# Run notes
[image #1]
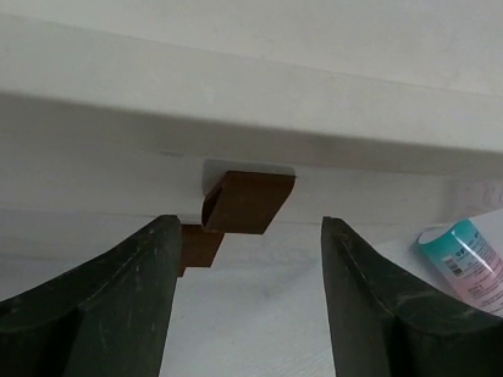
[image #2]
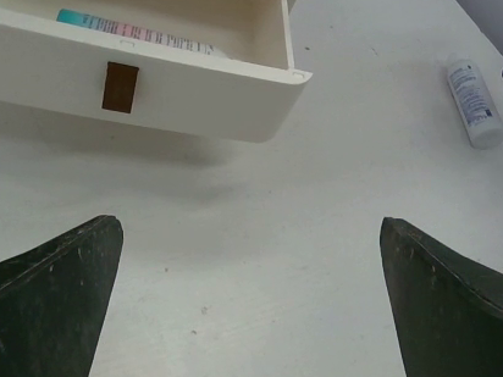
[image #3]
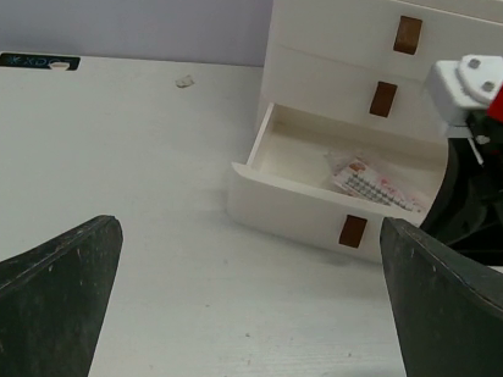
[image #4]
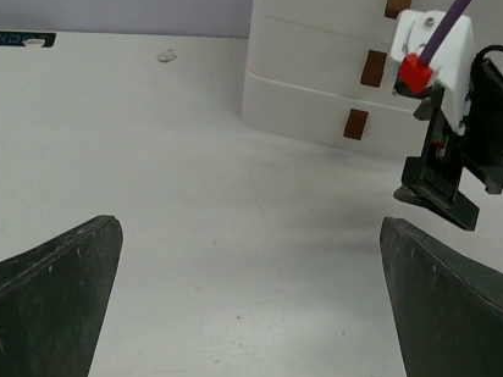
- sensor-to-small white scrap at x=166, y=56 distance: 655 millimeters.
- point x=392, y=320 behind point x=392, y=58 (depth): 145 millimeters.
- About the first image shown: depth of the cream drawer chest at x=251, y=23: 121 millimeters.
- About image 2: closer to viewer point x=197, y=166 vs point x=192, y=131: Point x=192, y=131.
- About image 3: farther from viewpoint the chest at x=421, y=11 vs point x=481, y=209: The chest at x=421, y=11.
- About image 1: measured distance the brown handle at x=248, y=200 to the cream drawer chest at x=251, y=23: 51 millimeters.
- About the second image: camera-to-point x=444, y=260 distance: 104 millimeters.
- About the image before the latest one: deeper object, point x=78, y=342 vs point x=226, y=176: Point x=226, y=176.
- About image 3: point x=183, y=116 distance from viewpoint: 636 millimeters.
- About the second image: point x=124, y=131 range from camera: 456 millimeters.
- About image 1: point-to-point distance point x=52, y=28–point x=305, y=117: 55 millimeters.
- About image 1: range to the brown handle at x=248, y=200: 144 millimeters.
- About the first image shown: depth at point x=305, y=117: 106 millimeters.
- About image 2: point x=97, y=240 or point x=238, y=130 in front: Point x=97, y=240.
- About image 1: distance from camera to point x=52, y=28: 93 millimeters.
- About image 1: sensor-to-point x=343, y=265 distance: 103 millimeters.
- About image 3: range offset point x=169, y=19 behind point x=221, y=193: 117 millimeters.
